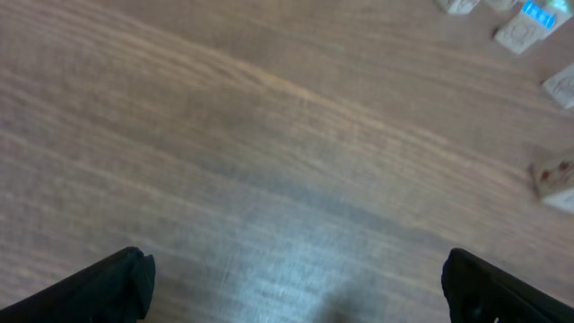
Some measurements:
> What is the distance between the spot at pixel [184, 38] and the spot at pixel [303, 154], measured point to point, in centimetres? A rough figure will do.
approximately 11 cm
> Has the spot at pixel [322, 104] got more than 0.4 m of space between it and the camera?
no
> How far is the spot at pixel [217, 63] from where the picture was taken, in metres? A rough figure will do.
approximately 0.18 m
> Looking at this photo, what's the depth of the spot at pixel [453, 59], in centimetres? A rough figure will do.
approximately 25 cm
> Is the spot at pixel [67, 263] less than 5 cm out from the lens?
no
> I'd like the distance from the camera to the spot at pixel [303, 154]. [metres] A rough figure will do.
approximately 0.16 m
